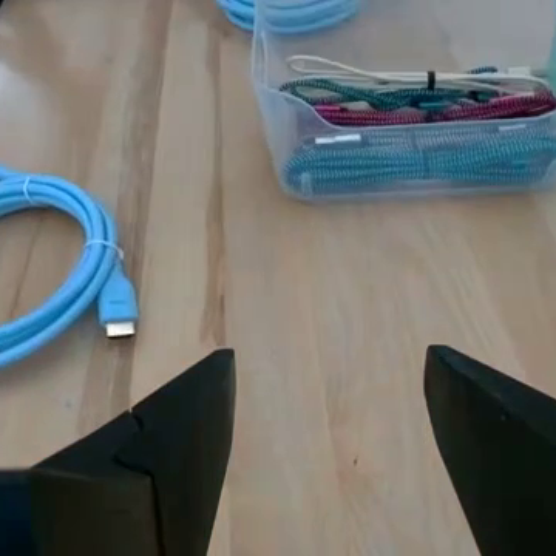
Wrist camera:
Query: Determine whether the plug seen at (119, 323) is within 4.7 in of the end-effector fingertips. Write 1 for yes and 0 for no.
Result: 0
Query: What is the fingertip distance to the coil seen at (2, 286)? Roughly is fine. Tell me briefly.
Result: About 10 in from the coil seen at (2, 286).
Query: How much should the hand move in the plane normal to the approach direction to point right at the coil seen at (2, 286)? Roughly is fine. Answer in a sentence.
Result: In gripper coordinates, pointing the fingers straight at the coil seen at (2, 286) calls for a shift of 7 in left and 2 in down.
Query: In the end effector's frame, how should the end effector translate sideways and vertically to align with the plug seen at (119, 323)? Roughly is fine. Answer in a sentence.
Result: It's 4 in left and 2 in down in the gripper's frame.
